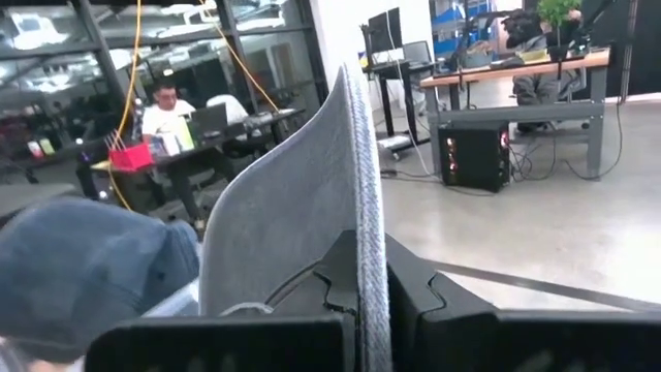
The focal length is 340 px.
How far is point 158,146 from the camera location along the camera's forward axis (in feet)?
6.810

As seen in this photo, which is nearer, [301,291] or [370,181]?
[301,291]

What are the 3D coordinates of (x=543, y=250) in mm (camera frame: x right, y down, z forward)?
(1116, 346, 1795)

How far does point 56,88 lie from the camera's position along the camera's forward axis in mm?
3067

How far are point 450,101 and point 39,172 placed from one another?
3.794 meters

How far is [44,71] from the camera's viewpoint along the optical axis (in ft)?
9.862

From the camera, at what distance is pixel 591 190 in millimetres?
2254

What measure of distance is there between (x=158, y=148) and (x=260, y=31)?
120.57 inches

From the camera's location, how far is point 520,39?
260.6cm

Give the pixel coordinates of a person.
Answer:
(169,114)

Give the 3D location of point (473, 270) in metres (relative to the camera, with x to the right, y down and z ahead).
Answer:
(0.721, 0.443, 1.765)

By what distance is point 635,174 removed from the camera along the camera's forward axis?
2.335 meters

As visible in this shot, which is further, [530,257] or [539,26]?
[539,26]

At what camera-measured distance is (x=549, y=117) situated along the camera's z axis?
235.7 centimetres

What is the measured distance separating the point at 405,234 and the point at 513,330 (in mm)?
2252

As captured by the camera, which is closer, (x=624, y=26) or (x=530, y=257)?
(x=530, y=257)

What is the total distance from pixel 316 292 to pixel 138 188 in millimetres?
2850

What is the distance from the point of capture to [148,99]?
3.407 meters
